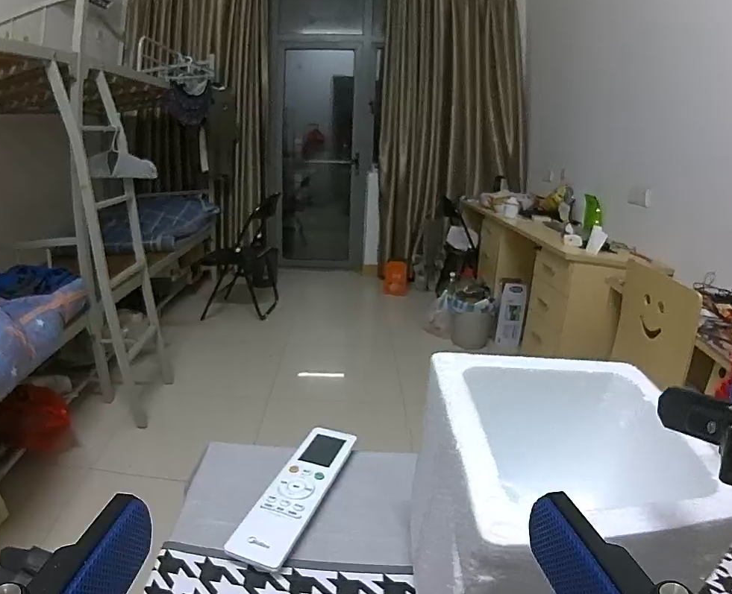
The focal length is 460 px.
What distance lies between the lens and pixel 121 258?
7.328 feet

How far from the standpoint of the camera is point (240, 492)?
0.389m

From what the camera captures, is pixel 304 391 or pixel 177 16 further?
pixel 177 16

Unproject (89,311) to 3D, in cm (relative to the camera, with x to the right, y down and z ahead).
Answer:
(-112.5, 2.9, 164.4)

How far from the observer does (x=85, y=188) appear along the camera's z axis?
1370 millimetres

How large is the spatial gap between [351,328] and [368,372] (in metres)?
0.560

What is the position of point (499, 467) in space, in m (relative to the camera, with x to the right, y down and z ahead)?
(0.108, 0.133, 0.337)

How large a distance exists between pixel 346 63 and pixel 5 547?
3.881 metres

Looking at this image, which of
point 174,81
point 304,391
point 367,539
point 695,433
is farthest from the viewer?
point 174,81

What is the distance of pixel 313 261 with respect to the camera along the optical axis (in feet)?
13.239

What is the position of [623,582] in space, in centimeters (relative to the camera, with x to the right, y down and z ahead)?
(5.1, 5.2, 6.5)

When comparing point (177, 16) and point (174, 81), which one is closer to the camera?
point (174, 81)

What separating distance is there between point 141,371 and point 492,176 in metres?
3.004

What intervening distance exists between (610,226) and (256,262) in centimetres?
234.5

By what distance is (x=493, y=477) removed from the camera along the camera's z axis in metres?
0.198

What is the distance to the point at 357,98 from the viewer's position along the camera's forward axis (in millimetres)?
3609

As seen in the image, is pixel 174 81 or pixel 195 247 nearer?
pixel 174 81

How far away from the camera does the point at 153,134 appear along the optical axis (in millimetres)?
3388

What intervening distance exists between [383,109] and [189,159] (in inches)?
63.40

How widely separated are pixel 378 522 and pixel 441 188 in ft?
11.632

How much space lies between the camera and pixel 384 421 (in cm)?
184.5

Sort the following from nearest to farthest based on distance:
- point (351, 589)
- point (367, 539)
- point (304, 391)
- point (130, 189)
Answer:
1. point (351, 589)
2. point (367, 539)
3. point (130, 189)
4. point (304, 391)

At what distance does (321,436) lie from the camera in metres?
0.457
